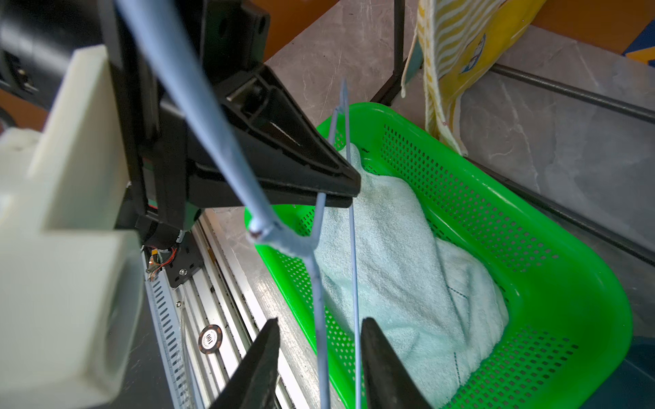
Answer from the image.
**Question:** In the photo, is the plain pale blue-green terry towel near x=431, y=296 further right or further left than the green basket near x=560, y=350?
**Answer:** left

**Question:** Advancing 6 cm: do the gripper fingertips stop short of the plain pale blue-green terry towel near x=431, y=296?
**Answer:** yes

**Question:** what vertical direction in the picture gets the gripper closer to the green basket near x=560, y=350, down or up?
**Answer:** down

